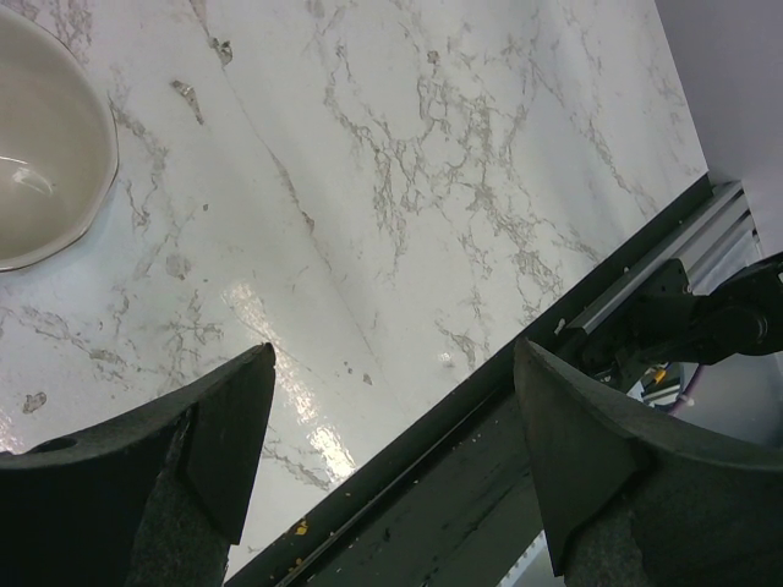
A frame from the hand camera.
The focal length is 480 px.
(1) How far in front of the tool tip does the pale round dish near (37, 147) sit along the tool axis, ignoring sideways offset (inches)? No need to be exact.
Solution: That'd be 5 in.
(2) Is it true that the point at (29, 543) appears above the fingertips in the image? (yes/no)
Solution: No.
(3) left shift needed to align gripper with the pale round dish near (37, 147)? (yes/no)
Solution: yes
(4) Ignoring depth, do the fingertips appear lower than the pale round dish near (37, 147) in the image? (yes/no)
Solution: Yes.
